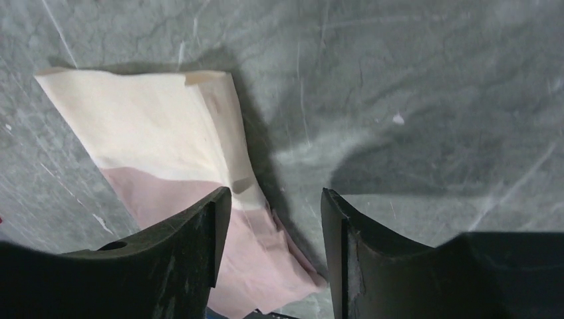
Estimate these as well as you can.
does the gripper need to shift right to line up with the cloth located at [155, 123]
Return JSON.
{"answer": false}
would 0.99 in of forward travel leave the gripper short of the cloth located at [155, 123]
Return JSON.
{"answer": true}
